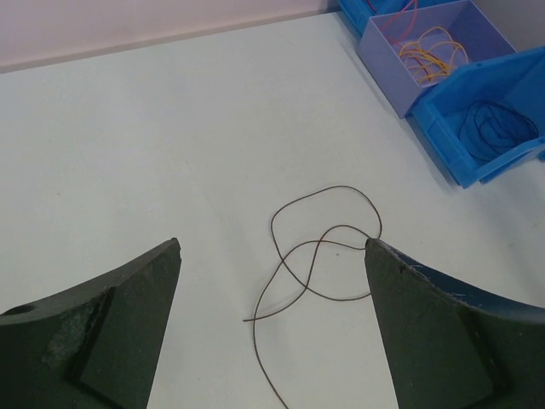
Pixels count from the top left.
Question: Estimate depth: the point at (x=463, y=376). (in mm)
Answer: Roughly 73 mm

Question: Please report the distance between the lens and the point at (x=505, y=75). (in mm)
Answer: Roughly 531 mm

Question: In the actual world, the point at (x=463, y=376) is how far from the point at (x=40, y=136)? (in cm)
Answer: Roughly 57.3 cm

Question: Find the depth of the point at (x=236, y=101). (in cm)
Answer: Roughly 54.4 cm

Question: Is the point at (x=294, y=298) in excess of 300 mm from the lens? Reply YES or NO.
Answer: YES

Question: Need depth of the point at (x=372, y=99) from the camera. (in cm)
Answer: Roughly 58.1 cm

